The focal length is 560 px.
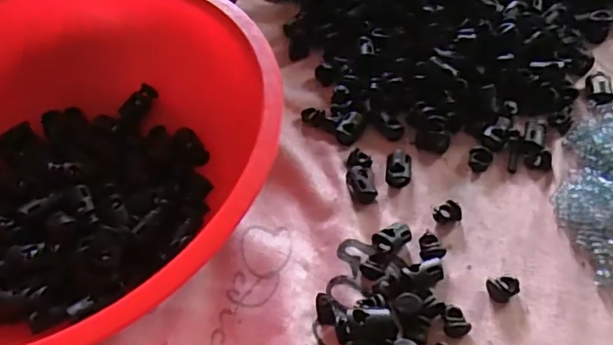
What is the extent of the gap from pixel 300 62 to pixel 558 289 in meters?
0.221

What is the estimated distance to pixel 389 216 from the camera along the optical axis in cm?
30.5

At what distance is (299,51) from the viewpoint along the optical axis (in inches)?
15.54

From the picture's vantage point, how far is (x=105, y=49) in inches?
13.66

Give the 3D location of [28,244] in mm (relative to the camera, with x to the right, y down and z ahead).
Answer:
(-136, 36, 270)

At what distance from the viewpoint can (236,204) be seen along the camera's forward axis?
22.6cm

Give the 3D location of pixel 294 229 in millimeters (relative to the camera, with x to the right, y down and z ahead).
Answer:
(-6, 31, 301)

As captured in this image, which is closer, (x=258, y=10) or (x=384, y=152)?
(x=384, y=152)

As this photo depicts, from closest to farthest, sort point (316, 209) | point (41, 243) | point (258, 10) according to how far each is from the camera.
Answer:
point (41, 243) < point (316, 209) < point (258, 10)

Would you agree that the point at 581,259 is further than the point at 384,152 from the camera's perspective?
No

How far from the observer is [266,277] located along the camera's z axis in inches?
11.04

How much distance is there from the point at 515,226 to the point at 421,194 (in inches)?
2.04

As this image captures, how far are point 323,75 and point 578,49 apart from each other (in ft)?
0.552

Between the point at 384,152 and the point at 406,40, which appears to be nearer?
the point at 384,152

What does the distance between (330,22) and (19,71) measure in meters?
0.207

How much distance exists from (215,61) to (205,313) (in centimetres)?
14.1

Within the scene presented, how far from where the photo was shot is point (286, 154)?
0.330 m

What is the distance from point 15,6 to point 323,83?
0.644 ft

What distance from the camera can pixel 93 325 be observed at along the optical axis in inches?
7.64

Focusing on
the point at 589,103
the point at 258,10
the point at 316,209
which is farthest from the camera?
the point at 258,10

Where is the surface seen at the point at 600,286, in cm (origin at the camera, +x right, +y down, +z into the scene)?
(14.1, 5.5, 27.1)

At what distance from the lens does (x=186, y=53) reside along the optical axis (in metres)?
0.333

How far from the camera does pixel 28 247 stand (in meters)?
0.266
